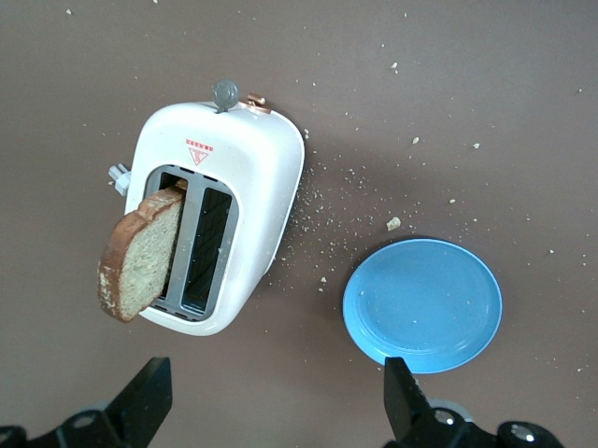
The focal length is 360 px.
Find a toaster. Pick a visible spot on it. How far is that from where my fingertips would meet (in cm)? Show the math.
Where the fingertips would meet: at (279, 364), depth ≈ 16.4 cm
Toaster: at (235, 151), depth ≈ 29.7 cm
Forward = object depth - fingertip depth = 29.7 - 16.4 = 13.3 cm
Right of the fingertips ≈ -4.4 cm
Down from the fingertips ≈ -12.5 cm
Total distance = sqrt(forward^2 + right^2 + down^2) = sqrt(13.3^2 + (-4.4)^2 + (-12.5)^2) = 18.8 cm
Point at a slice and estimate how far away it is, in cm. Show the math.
Location: (135, 260)
Edge pixels: (116, 318), (159, 191)
Size in pixels = sqrt((159 - 116)^2 + (318 - 191)^2) = 134 px
True size ≈ 11.1 cm
Distance = focal length * true size / size in pixels = 360 * 11.1 / 134 = 29.8 cm
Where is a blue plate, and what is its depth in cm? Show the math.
Location: (422, 302)
Edge pixels: (344, 306), (501, 306)
Size in pixels = 501 - 344 = 157 px
True size ≈ 19.7 cm
Distance = focal length * true size / size in pixels = 360 * 19.7 / 157 = 45.2 cm
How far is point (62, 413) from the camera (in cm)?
68.3
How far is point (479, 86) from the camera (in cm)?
39.8
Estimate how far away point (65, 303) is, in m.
0.594
